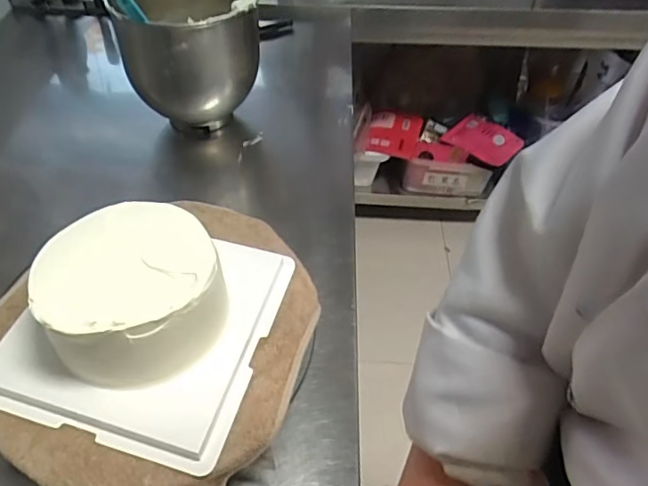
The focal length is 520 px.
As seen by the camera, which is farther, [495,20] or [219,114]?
[495,20]

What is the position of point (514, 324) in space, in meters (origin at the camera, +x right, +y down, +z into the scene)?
(0.122, 0.052, 0.347)

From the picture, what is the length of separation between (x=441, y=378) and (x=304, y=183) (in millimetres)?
487

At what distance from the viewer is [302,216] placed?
758 mm

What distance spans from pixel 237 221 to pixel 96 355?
0.790 ft

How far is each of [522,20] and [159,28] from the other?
2.835ft

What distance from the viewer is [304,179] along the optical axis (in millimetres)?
806

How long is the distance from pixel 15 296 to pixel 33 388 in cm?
11.7

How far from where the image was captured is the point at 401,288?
5.289 ft

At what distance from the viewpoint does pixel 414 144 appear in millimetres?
1609

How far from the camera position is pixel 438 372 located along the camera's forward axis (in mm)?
365

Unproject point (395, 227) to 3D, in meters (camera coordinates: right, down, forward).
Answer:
(0.240, -0.053, 1.789)

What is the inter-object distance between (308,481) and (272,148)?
532 millimetres

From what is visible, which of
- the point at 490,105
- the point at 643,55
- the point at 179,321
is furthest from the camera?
the point at 490,105

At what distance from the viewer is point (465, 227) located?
5.890 ft

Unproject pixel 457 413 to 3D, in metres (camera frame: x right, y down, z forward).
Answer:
(0.088, 0.113, 0.354)

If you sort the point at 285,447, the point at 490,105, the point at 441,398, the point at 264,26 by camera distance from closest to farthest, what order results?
1. the point at 441,398
2. the point at 285,447
3. the point at 264,26
4. the point at 490,105

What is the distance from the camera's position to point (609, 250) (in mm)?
264

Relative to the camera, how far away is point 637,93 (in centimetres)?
25.6

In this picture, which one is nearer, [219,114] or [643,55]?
[643,55]

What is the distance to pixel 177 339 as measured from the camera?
16.39 inches

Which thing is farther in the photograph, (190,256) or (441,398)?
(190,256)

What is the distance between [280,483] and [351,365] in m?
0.149
